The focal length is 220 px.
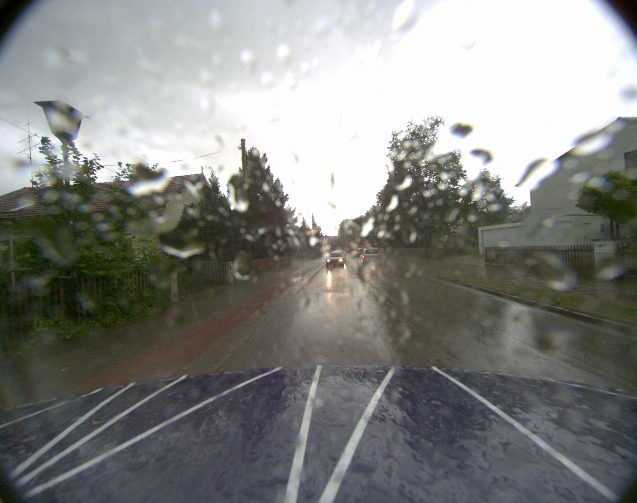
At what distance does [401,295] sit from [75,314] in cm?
828

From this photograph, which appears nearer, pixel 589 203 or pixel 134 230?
pixel 134 230

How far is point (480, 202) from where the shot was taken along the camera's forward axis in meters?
22.0

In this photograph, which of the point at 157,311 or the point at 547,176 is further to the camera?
the point at 547,176

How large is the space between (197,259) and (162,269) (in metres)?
5.48

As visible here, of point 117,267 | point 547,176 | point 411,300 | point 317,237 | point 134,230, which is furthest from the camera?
point 317,237

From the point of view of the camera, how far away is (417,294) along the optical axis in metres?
7.91

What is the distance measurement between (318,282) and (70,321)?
9013 mm

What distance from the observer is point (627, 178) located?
23.3ft

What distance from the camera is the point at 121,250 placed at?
5.29m

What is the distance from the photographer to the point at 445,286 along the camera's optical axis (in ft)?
31.2

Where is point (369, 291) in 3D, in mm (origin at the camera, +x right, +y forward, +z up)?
(1964, 8889, -1477)

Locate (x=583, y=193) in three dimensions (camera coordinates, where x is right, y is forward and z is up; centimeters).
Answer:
(1270, 1078, 290)

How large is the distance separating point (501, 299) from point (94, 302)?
10.5m

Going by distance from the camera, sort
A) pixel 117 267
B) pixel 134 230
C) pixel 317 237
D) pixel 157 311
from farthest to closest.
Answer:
1. pixel 317 237
2. pixel 157 311
3. pixel 134 230
4. pixel 117 267

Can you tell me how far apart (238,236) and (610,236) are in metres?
27.3

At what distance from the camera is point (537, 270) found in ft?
32.7

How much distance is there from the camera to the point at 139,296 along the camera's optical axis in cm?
563

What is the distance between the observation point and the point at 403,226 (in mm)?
26812

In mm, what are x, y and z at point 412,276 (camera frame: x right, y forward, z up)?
(5290, 12714, -1276)

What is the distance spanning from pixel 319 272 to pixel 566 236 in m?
17.4

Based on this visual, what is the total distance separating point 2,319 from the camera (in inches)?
149

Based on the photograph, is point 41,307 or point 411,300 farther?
point 411,300
